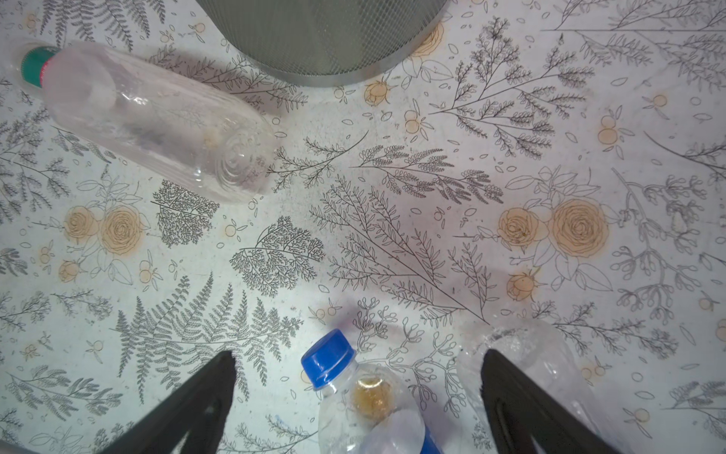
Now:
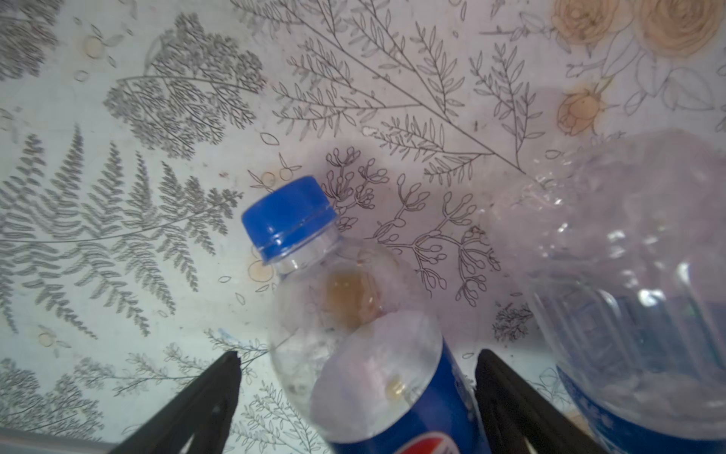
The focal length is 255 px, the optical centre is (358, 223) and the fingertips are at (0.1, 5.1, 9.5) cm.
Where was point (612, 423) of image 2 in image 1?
out of view
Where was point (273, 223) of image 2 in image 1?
[322, 365]
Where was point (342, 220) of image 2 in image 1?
[365, 345]
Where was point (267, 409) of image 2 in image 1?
out of view
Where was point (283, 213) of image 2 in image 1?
[328, 359]
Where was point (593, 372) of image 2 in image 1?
out of view
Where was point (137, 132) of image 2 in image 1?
[245, 279]
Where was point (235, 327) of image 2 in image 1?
[287, 415]
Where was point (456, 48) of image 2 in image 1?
[439, 244]
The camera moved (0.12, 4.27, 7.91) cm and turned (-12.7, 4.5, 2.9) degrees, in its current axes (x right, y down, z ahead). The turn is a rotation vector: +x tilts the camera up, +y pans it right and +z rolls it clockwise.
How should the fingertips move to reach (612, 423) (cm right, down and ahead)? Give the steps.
In image 1: out of view, so can't triangulate
Depth ≈ 8.6 cm
Right of the camera ≈ 8.6 cm
Down from the camera ≈ 6.4 cm
From the fingertips = (right, down, depth) − fingertips = (8.6, 6.4, 8.6) − (0.1, 5.1, 9.5) = (8.5, 1.3, -0.9) cm
Would closing now pinch that exact spot? no
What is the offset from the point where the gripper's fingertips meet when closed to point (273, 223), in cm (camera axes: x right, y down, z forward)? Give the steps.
In image 1: (322, 365)
Lens distortion: small, but non-square pixels can throw off triangulation
Depth ≈ 8.2 cm
Right of the camera = (x − centre x) × depth / focal length = (273 − 358) × 8.2 / 255 = -2.7 cm
Down from the camera = (y − centre y) × depth / focal length = (223 − 223) × 8.2 / 255 = 0.0 cm
From the fingertips = (right, down, depth) − fingertips = (-2.7, 0.0, 8.2) − (0.1, 5.1, 9.5) = (-2.8, -5.1, -1.3) cm
Would closing now pinch that exact spot? no
